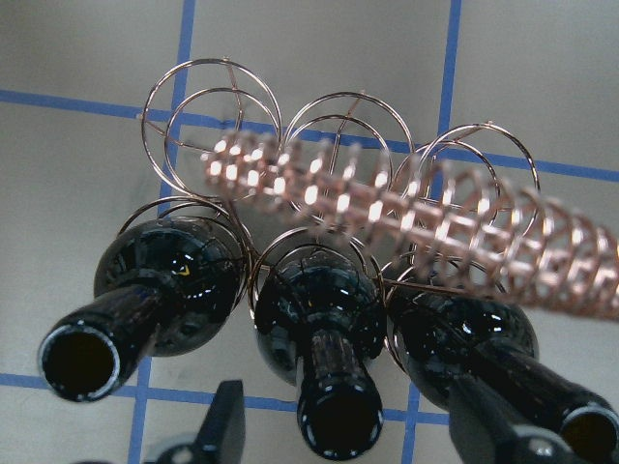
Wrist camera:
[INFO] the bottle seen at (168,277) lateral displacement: 0.077 metres left
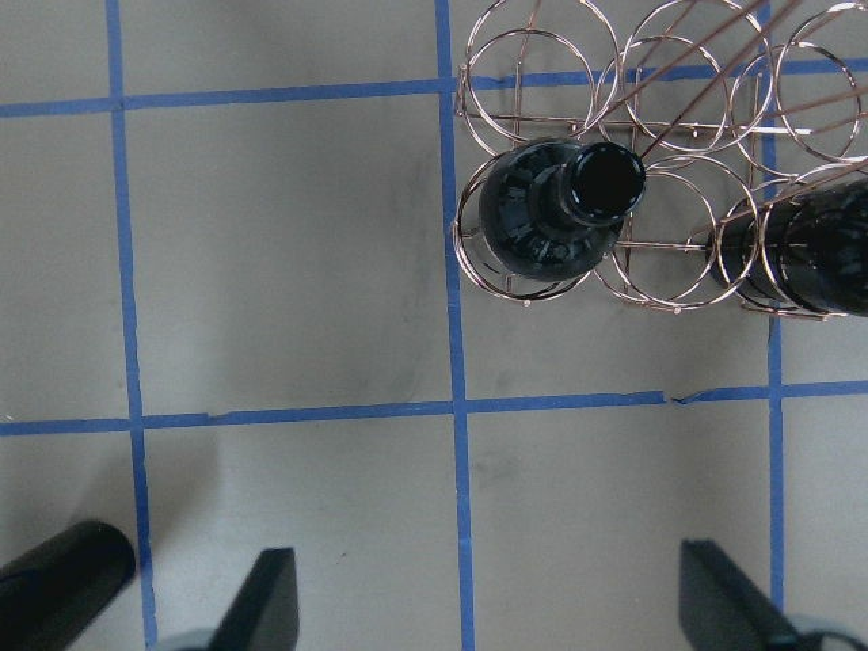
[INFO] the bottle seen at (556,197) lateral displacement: 0.034 metres right
